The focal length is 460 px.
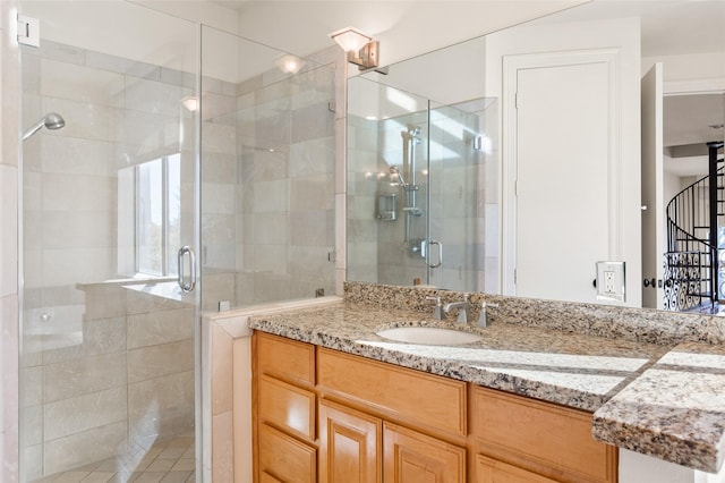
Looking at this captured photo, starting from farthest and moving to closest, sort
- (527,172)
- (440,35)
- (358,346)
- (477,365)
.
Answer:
(440,35) → (527,172) → (358,346) → (477,365)

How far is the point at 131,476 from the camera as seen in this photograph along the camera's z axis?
6.78ft

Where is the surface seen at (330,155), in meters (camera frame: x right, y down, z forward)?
(-0.18, -0.47, 2.49)

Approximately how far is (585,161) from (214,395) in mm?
1677

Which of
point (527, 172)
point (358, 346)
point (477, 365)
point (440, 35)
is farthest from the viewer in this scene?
point (440, 35)

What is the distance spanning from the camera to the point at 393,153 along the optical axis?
2.33m

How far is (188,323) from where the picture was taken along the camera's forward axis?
6.82ft

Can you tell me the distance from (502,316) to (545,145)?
2.24 ft

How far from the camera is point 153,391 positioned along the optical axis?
2.26 meters

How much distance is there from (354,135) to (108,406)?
71.2 inches

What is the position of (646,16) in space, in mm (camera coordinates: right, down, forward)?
(952, -755, 1527)

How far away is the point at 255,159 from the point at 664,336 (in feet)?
6.39

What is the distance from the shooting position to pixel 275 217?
7.88ft

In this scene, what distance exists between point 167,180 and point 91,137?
37cm

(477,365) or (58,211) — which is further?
(58,211)

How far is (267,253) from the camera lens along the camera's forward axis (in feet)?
7.79

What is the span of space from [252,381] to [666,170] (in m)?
1.74

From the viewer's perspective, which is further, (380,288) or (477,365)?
(380,288)

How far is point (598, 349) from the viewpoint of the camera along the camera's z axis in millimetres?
1370

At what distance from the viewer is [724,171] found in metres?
1.35

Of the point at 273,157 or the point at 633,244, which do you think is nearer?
the point at 633,244

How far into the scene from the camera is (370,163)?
7.91ft

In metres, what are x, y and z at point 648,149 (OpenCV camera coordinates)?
(0.94, -0.30, 1.50)
